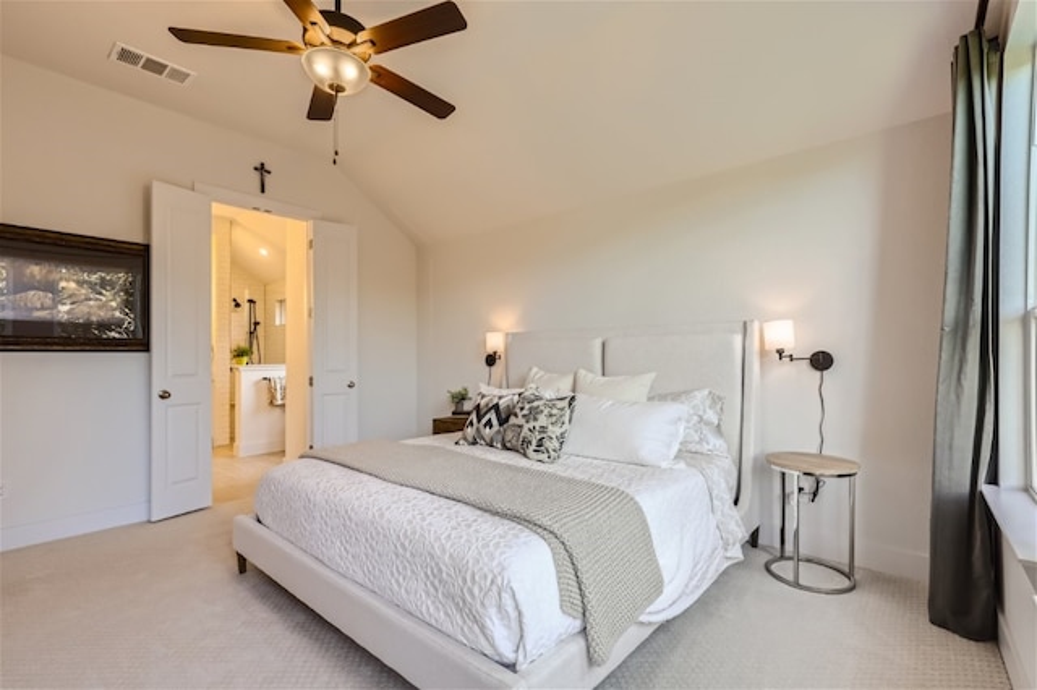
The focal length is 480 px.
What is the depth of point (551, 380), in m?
3.533
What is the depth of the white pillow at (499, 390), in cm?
343.0
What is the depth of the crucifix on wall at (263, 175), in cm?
418.8
